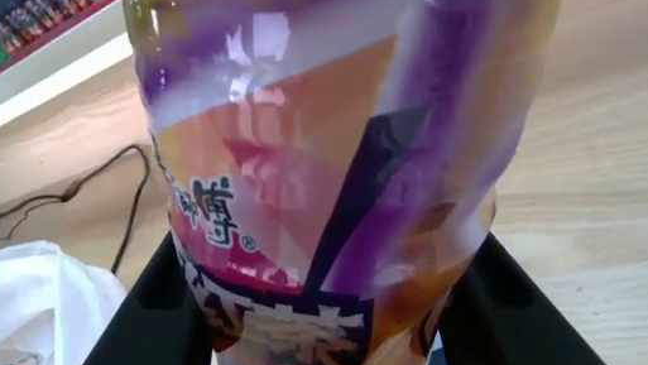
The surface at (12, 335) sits 38 centimetres from the camera.
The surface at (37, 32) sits 198 centimetres from the camera.
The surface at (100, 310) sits 31 centimetres from the camera.
